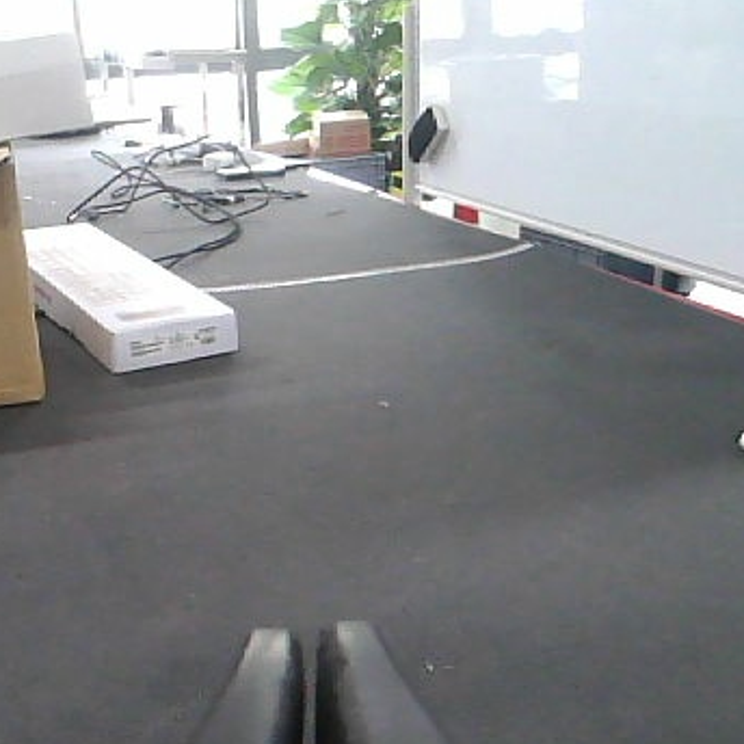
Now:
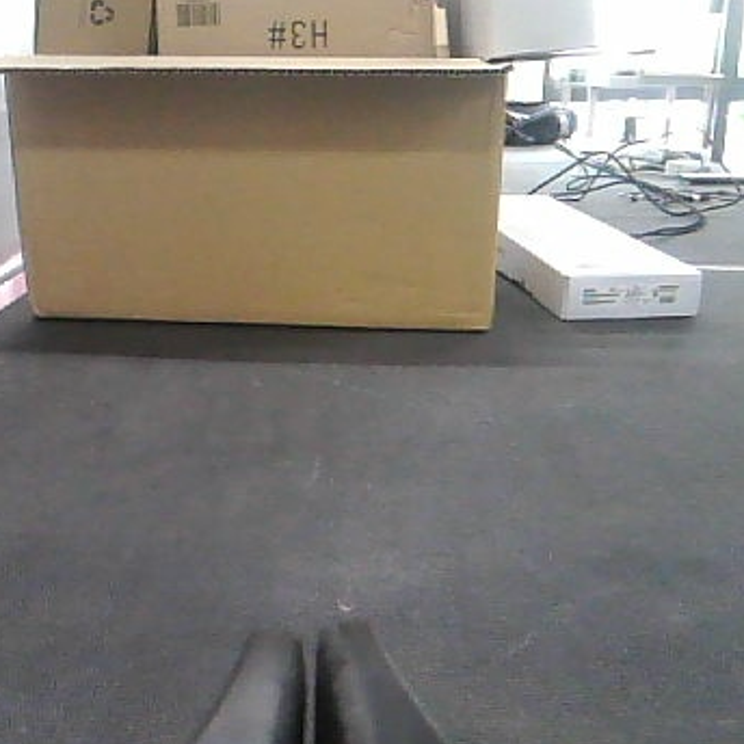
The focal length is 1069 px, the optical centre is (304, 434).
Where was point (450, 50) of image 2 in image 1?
out of view
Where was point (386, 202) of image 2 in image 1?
out of view
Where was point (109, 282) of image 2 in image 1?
out of view
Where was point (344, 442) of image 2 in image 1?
out of view
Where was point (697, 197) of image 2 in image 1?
[232, 199]
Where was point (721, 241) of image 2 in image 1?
[255, 252]
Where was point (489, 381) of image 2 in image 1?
[45, 469]
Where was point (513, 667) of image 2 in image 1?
out of view
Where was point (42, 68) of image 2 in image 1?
out of view
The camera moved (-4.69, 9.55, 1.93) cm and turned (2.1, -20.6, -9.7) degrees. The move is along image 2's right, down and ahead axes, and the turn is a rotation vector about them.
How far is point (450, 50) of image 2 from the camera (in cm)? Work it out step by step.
In image 1: out of view, so can't triangulate
Depth by eye ≈ 105.0 cm
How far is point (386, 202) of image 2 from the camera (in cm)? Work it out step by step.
In image 1: out of view, so can't triangulate
Depth by eye ≈ 98.7 cm
